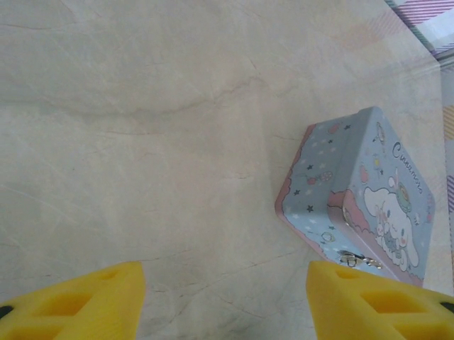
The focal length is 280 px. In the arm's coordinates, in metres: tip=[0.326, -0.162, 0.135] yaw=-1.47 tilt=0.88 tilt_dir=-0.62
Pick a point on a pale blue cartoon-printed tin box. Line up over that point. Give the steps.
Pale blue cartoon-printed tin box: at (362, 191)
Going straight down, the gripper lands at: (113, 247)
Offset right in the picture ≈ 0.179 m
Offset up in the picture ≈ 0.039 m
Picture right, in the arm's axes = (cos(yaw), sin(yaw)) = (cos(-1.47), sin(-1.47)) = (0.101, -0.995)
Picture up, in the arm's axes = (-sin(yaw), cos(yaw)) = (0.995, 0.101)
Move = offset right × picture right + offset up × picture up = 0.179 × (0.101, -0.995) + 0.039 × (0.995, 0.101) = (0.057, -0.174) m
Target = tip + move = (0.326, -0.162) + (0.057, -0.174) = (0.383, -0.336) m
Length of the move = √(0.057² + (-0.174)²) = 0.183 m
Lined up before moving (within 0.02 m)? 0.183 ≥ 0.02, so no
